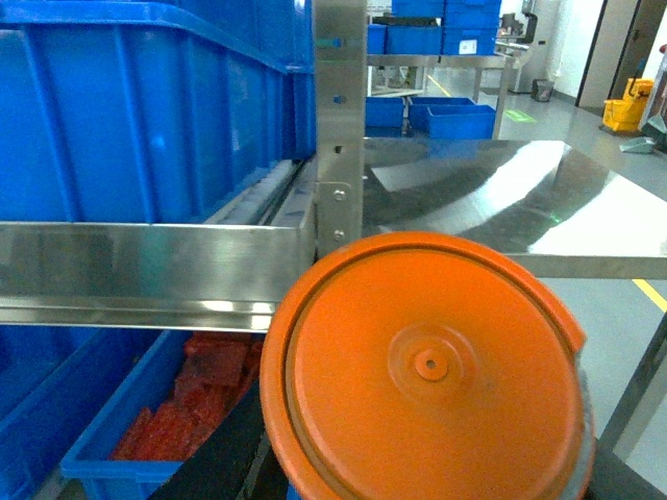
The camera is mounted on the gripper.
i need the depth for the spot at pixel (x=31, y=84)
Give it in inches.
approximately 11.9 in
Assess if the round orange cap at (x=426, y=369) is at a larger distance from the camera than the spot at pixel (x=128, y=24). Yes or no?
no
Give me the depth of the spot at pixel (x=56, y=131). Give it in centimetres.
approximately 31.3 cm
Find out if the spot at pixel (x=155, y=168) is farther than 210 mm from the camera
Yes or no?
yes
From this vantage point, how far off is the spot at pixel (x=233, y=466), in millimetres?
approximately 61 mm
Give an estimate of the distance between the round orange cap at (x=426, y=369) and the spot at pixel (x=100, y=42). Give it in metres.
approximately 0.335 m
